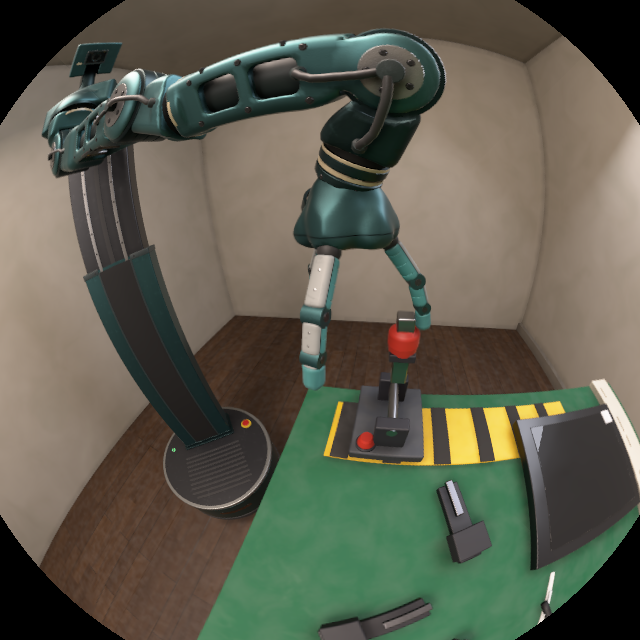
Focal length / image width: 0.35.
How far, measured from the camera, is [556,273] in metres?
1.02

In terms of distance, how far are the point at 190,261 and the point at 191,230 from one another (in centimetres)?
28.1

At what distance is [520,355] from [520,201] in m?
1.25

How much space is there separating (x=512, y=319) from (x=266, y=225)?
2.44 m

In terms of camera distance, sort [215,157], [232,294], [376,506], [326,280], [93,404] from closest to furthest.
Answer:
[326,280], [376,506], [93,404], [215,157], [232,294]

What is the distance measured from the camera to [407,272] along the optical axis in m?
0.21

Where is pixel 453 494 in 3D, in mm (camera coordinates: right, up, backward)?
(187, -244, -209)

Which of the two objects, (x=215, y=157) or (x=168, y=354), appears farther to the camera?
(x=215, y=157)

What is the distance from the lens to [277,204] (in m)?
1.69

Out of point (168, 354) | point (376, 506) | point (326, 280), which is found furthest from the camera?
point (168, 354)

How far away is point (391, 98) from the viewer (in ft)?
0.24

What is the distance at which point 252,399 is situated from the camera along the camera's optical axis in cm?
134.9

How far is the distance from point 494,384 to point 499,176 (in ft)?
5.05

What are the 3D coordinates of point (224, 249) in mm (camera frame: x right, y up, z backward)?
(-947, 699, -2029)

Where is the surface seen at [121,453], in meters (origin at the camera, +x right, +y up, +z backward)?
(-1.305, -0.878, -0.882)

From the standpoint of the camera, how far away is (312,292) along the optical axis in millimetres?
168

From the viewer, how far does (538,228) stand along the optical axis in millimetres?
1135

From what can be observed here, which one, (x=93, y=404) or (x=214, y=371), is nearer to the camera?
(x=93, y=404)

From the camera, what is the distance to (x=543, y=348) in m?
1.19

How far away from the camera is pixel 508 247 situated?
1325mm

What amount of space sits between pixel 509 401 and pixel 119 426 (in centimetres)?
199.3

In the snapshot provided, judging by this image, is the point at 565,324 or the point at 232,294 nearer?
the point at 565,324

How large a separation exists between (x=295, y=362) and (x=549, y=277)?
2.19 m
